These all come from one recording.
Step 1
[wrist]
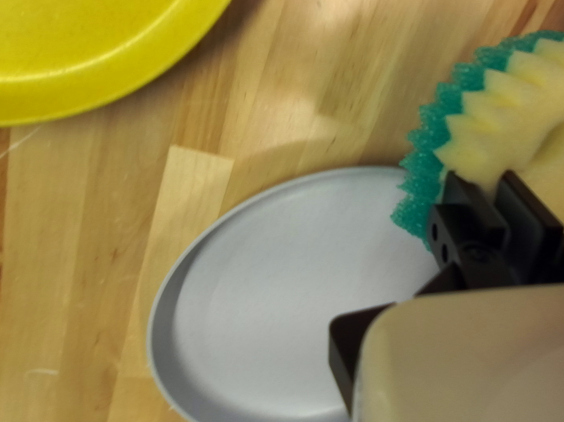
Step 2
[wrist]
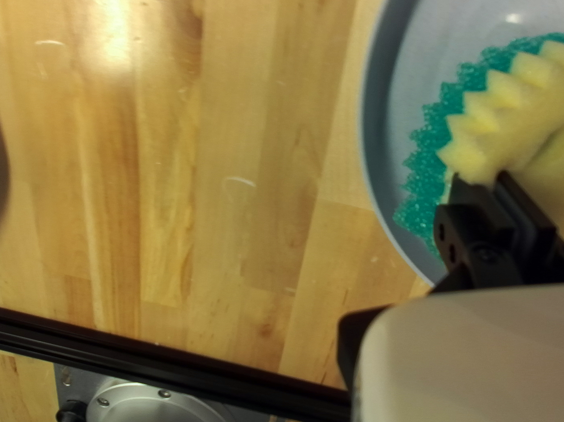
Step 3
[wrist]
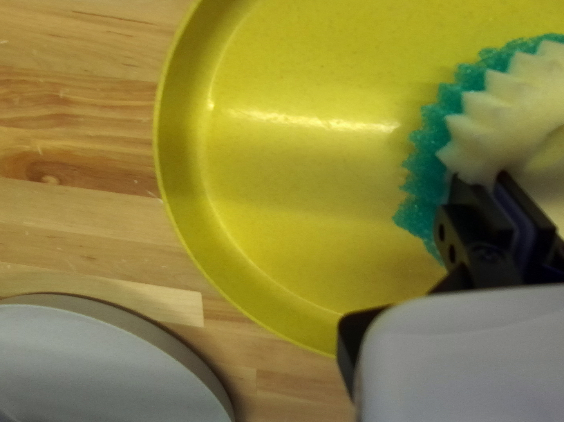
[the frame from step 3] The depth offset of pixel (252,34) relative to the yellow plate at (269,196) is -43 mm.
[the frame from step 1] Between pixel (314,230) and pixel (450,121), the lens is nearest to pixel (450,121).
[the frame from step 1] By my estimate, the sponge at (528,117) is 133 mm from the camera.
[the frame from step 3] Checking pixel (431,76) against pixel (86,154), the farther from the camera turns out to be pixel (86,154).
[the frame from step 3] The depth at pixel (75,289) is 310 mm.
